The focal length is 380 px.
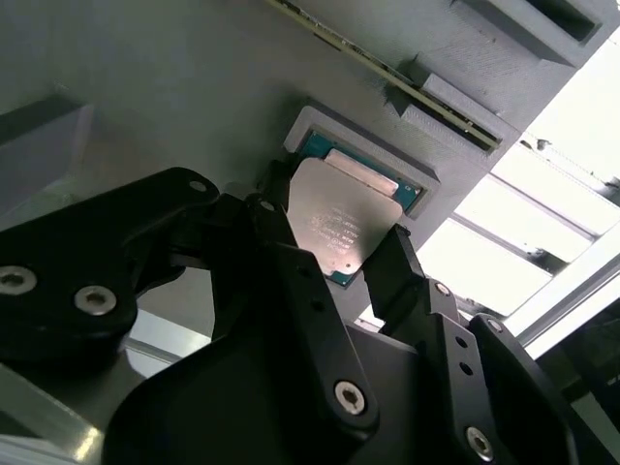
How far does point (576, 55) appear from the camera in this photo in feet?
0.340

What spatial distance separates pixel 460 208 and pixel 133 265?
132mm

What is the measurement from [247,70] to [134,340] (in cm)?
16.6

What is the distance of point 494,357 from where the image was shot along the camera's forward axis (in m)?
0.102

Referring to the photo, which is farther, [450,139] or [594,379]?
[594,379]

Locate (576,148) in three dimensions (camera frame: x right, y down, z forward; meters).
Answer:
(0.106, -0.032, 0.149)

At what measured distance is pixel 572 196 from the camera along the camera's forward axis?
160 millimetres

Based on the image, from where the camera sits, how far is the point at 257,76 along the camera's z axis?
0.133m

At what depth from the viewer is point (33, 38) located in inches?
5.11

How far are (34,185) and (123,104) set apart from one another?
0.042 m

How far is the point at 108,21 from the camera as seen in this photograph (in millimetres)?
126

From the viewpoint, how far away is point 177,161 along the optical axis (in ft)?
0.495

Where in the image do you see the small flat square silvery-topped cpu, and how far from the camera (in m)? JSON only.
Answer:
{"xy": [339, 218], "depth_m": 0.143}

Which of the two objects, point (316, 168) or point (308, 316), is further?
point (316, 168)

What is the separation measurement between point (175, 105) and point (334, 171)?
0.063 m

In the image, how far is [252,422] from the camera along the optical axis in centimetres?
6.0

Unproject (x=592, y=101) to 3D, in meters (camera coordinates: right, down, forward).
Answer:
(0.104, -0.048, 0.139)

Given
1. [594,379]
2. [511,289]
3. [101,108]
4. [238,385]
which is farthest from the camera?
[594,379]
